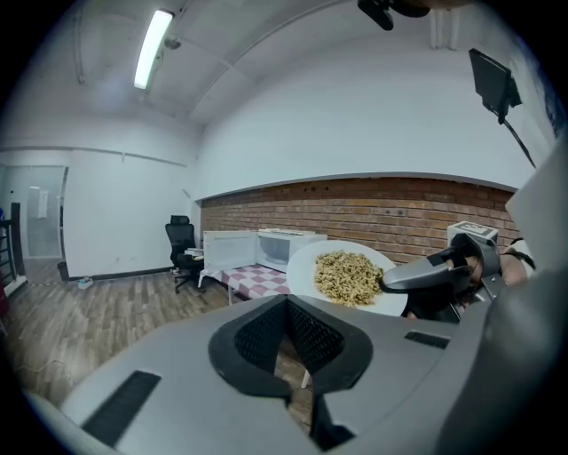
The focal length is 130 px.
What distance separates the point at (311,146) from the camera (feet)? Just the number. 3.1
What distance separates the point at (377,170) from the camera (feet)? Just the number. 2.3
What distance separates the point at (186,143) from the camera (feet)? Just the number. 7.2
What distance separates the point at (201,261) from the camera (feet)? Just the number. 5.9
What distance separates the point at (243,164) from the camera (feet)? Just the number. 4.7
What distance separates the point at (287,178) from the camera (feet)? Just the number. 3.6
